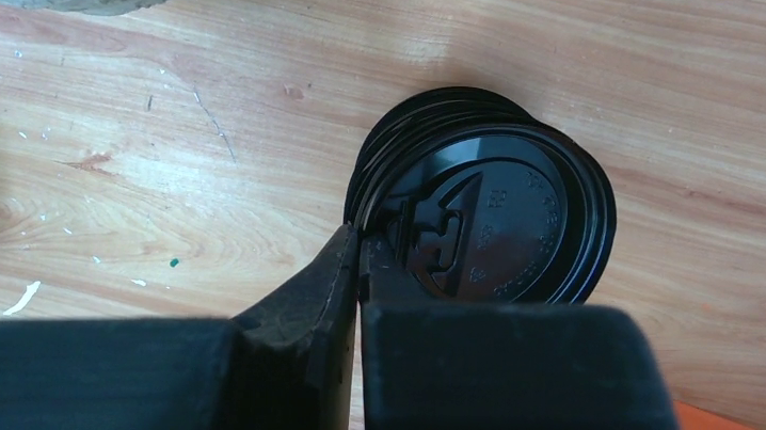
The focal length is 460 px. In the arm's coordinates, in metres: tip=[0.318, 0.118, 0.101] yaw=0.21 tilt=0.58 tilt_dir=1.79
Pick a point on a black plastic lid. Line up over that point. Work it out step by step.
Black plastic lid: pixel (478, 187)
Where the gripper would land: (369, 167)
Gap right in the image ≈ 0.039 m
Gap up in the image ≈ 0.014 m, ignoring height (the point only appears below the landing spot because of the viewpoint)
Image right, in the arm's axes = (cos(yaw), sin(yaw)) = (cos(0.21), sin(0.21)) = (0.978, 0.208)
Image up, in the arm's axes = (-sin(yaw), cos(yaw)) = (-0.208, 0.978)
Move = gap right × image right + gap up × image up = 0.039 × (0.978, 0.208) + 0.014 × (-0.208, 0.978) = (0.035, 0.022) m
New position = tip + move = (0.318, 0.118) + (0.035, 0.022) = (0.353, 0.140) m
Distance to move = √(0.035² + 0.022²) = 0.041 m
Lined up already (within 0.02 m)? 0.041 ≥ 0.02, so no
